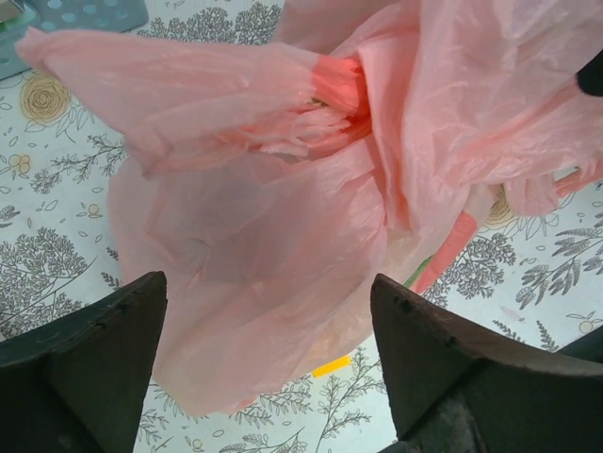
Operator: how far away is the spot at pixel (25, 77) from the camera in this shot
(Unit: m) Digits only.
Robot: 0.286
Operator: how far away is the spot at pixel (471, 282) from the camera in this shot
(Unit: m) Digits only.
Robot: 0.278
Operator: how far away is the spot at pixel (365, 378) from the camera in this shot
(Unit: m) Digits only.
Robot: 0.273
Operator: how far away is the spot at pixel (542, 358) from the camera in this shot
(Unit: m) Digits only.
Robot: 0.078
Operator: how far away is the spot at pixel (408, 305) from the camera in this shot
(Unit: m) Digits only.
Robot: 0.112
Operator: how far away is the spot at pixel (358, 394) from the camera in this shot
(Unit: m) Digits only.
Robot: 0.272
